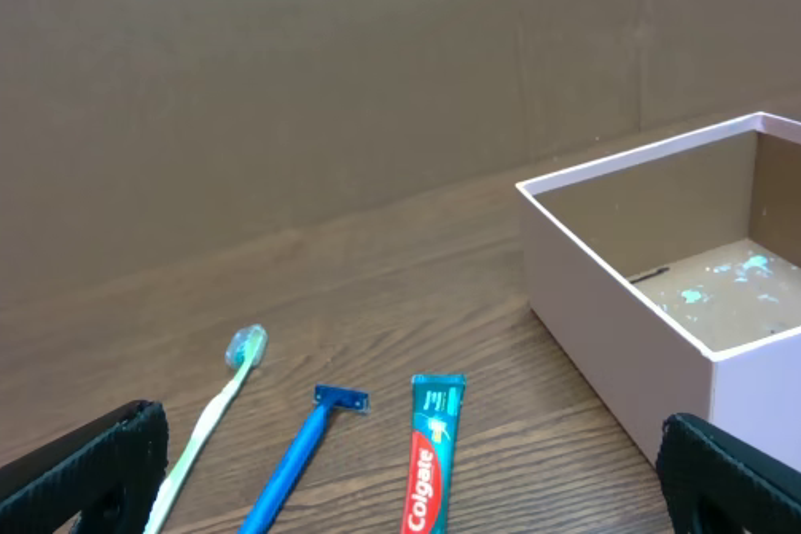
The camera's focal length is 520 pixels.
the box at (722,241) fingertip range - 39.6 centimeters.
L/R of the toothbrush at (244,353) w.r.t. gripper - Left.
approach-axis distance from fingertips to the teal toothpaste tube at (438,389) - 18.8 centimeters.
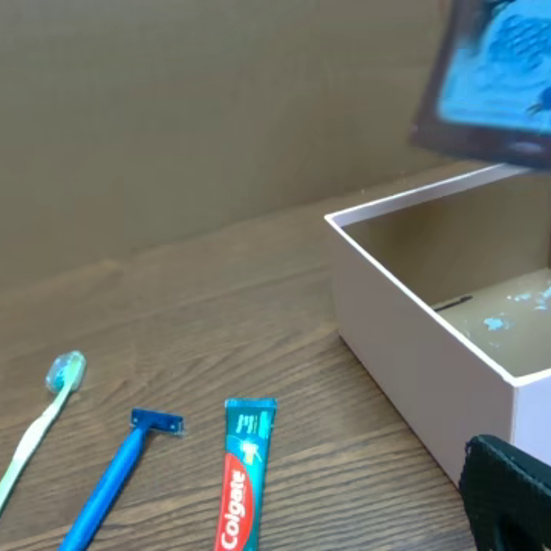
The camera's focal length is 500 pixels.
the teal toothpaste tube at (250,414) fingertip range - 24.4 centimeters.
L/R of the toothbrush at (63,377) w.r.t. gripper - Left.
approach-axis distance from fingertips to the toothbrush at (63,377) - 26.0 centimeters.
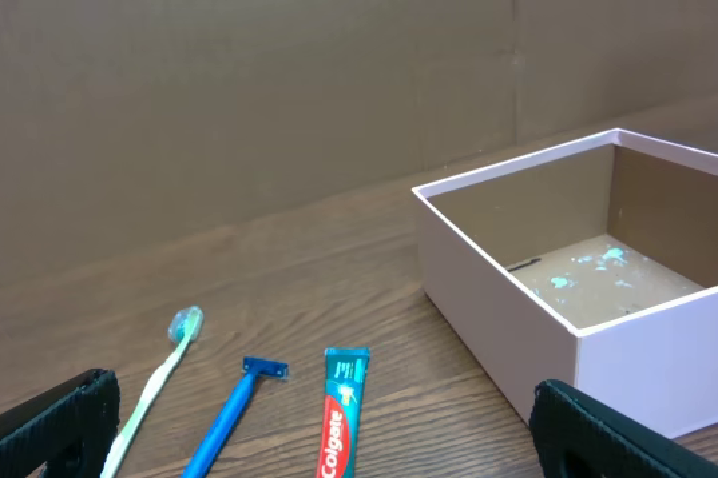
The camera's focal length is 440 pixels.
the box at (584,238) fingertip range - 39.7 centimeters.
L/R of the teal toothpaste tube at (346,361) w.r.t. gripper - Right.
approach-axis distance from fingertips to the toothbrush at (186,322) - 26.8 centimeters.
